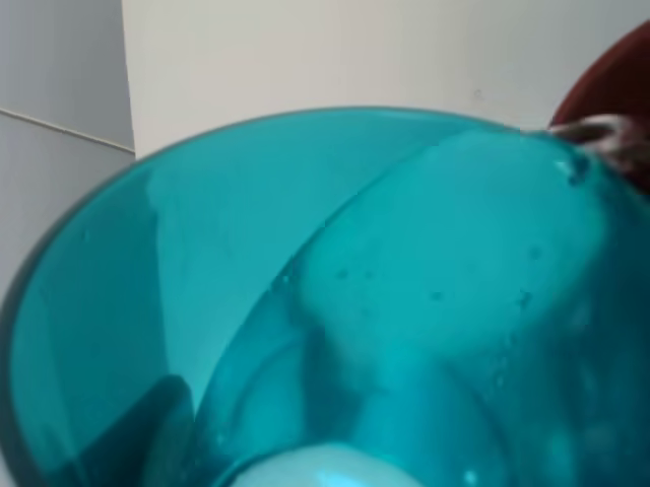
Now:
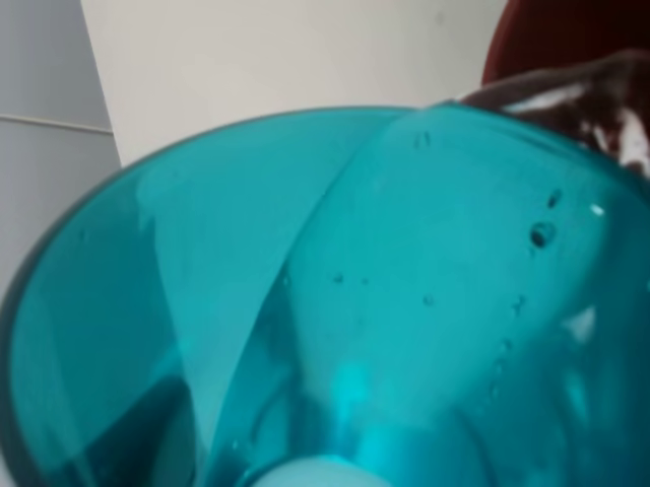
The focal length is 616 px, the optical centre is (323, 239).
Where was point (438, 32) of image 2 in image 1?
[473, 107]
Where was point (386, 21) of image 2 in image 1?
[425, 89]
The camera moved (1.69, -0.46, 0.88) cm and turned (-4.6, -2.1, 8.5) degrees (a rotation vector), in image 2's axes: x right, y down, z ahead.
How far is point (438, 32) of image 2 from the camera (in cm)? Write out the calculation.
In image 1: (473, 107)
Lens distortion: small
Without the rotation = (473, 107) rotated by (4.6, 2.1, -8.5) degrees = (475, 30)
Disparity in x = 475 - 438 = 37 px
Pixels from centre = 475 - 323 = 152 px
Depth = (focal length * move right - pixels from centre * move ahead) / disparity = (616 * 1.69 - 152 * 0.88) / 37 = (1041.04 - 133.76) / 37 = 907.28 / 37 = 24.5 cm
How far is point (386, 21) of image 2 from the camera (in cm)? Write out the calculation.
In image 1: (425, 89)
Lens distortion: small
Without the rotation = (425, 89) rotated by (4.6, 2.1, -8.5) degrees = (423, 19)
Disparity in x = 423 - 386 = 37 px
Pixels from centre = 423 - 323 = 100 px
Depth = (focal length * move right - pixels from centre * move ahead) / disparity = (616 * 1.69 - 100 * 0.88) / 37 = (1041.04 - 88) / 37 = 953.04 / 37 = 25.8 cm
